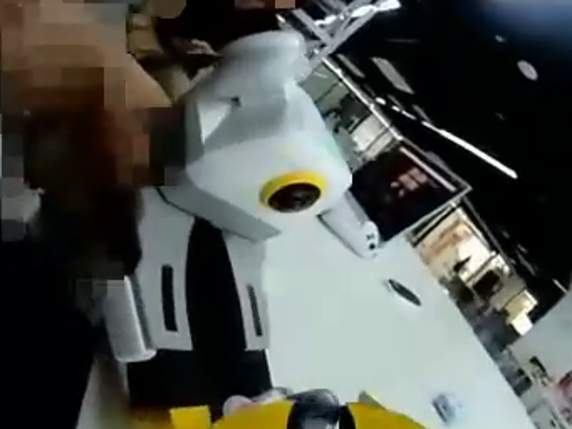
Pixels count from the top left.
### Give the range difference of pixel (341, 89) relative to the earbud near (312, 406).
A: 5.66 m
B: 9.27 m
C: 3.45 m
D: 2.10 m
A: 5.66 m

### depth from camera for pixel (462, 253)
A: 8.24 m
B: 5.09 m
B: 5.09 m

### between pixel (118, 180) and pixel (537, 14) which is further from camera
A: pixel (118, 180)
B: pixel (537, 14)
B: pixel (537, 14)

### Would pixel (436, 193) be farther from the viewpoint than pixel (314, 327)?
A: Yes
B: No
A: Yes

### What's the depth to pixel (520, 10)?
A: 6.20 m
B: 3.53 m
C: 1.15 m
D: 2.01 m
D: 2.01 m

